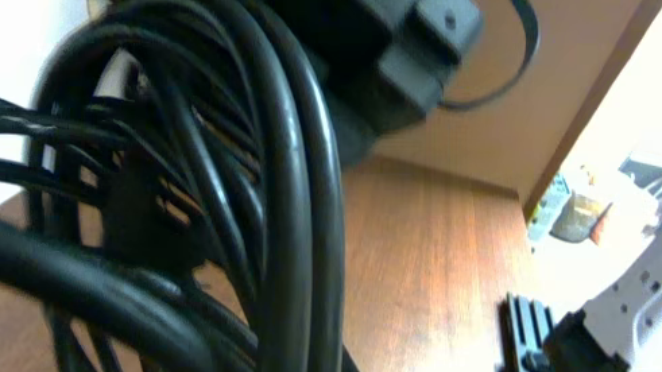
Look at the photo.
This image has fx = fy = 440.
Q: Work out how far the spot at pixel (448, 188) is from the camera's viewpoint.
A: The z-distance from the camera to the spot at pixel (448, 188) is 0.887 m.
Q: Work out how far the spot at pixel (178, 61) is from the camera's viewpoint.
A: The z-distance from the camera to the spot at pixel (178, 61) is 0.102 m.
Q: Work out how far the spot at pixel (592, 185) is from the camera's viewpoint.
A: The z-distance from the camera to the spot at pixel (592, 185) is 2.277 m.
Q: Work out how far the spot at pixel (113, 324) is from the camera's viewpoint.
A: The z-distance from the camera to the spot at pixel (113, 324) is 0.065 m.
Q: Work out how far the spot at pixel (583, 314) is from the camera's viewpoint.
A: The z-distance from the camera to the spot at pixel (583, 314) is 0.386 m.
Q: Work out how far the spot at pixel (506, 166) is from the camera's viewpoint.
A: The z-distance from the camera to the spot at pixel (506, 166) is 0.908 m.
